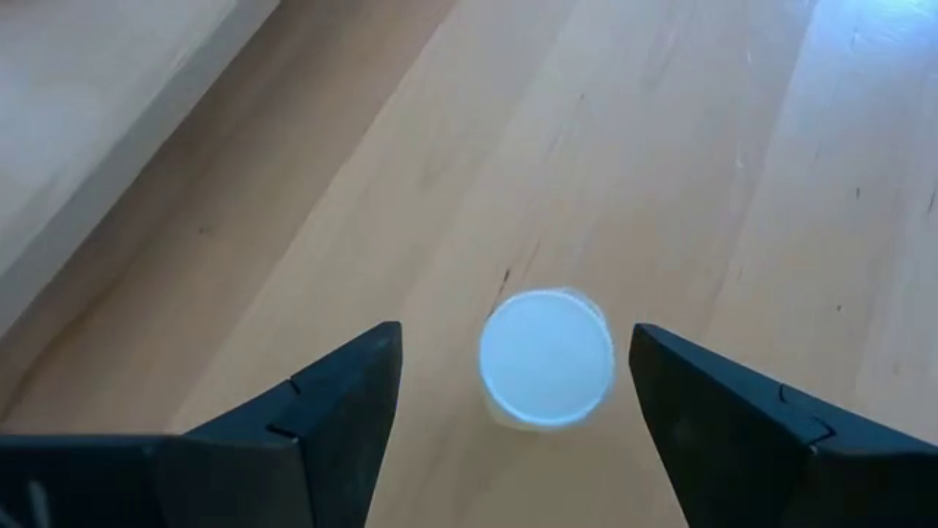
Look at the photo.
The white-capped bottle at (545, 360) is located 1.9 cm from the end effector's fingertips.
